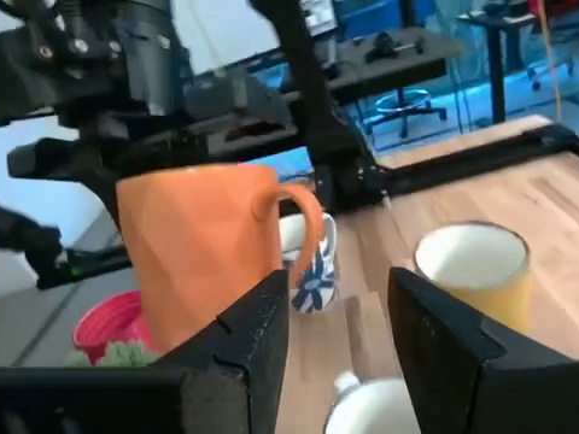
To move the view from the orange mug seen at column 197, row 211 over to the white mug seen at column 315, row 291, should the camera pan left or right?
right
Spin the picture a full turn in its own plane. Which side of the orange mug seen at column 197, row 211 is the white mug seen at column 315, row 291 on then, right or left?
right
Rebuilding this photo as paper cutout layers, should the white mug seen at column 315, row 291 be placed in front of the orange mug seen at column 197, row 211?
no
